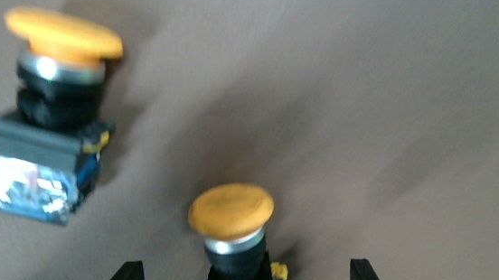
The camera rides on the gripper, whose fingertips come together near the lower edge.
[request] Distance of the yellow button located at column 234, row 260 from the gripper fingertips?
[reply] about 0.01 meters
